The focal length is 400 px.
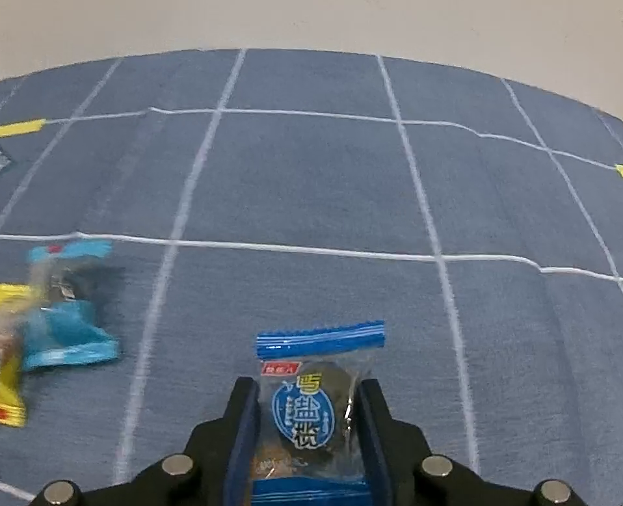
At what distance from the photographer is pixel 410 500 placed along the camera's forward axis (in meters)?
0.065

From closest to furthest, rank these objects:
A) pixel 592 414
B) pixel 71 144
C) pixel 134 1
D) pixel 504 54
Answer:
pixel 592 414 < pixel 71 144 < pixel 134 1 < pixel 504 54

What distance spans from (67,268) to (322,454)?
0.122m

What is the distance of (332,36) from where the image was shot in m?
0.335

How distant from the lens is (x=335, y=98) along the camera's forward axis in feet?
0.926

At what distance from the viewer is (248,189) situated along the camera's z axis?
209mm

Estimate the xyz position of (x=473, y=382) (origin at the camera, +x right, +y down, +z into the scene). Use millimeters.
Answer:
(65, 50, 143)

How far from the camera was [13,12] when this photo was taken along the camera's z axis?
0.282 m

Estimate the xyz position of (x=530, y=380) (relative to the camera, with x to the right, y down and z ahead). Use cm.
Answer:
(9.3, 5.2, 14.4)

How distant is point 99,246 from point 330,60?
0.269 meters

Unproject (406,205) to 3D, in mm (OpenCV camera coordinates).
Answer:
(51, -26, 208)

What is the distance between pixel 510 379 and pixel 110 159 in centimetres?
25.0

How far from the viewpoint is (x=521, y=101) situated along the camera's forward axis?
0.318 meters

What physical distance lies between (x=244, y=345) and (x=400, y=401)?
0.207 feet

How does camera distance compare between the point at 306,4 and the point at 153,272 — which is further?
the point at 306,4

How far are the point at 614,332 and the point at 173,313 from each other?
0.216 m

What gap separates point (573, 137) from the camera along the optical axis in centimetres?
28.9

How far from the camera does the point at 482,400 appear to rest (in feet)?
0.454

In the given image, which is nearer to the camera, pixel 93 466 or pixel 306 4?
pixel 93 466

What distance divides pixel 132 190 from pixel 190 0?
22.4cm

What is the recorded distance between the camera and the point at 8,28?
0.293m

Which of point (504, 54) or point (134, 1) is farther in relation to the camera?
point (504, 54)

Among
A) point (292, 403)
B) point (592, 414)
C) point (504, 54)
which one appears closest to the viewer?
point (292, 403)
